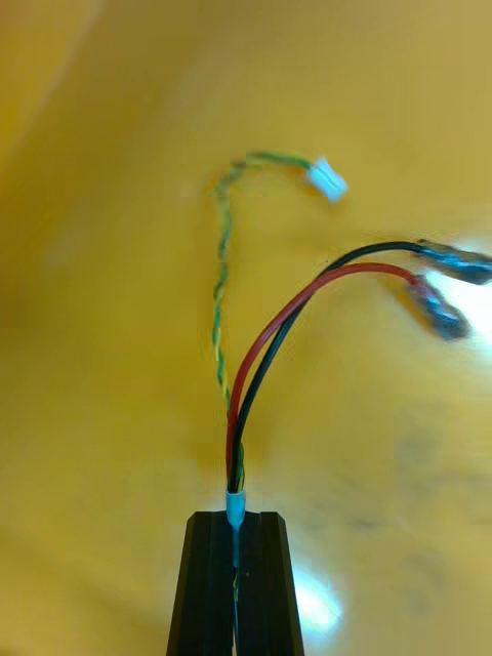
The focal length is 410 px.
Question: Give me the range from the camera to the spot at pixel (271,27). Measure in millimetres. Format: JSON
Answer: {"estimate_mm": 90}

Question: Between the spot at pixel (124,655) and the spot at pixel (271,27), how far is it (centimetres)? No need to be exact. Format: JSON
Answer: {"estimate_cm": 19}

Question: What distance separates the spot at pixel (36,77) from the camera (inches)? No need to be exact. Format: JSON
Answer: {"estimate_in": 4}

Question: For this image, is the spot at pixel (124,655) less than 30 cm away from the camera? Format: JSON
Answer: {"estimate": true}

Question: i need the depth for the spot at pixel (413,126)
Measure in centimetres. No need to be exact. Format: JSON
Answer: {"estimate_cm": 10}

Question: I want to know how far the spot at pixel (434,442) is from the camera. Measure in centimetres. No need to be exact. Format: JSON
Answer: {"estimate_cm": 12}

